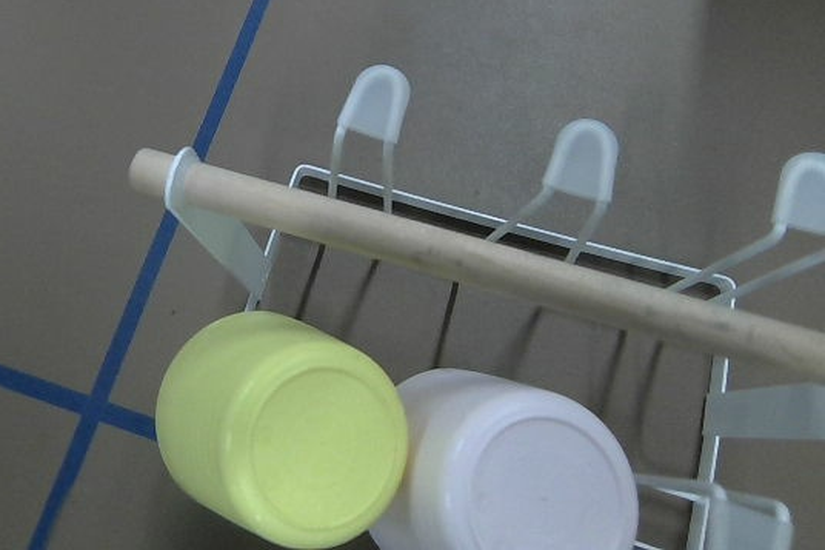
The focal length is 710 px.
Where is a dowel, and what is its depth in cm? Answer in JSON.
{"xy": [450, 256], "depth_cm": 19.4}
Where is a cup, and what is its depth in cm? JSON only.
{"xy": [282, 425], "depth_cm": 19.7}
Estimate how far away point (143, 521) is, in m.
0.341
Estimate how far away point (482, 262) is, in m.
0.193
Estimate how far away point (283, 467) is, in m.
0.195
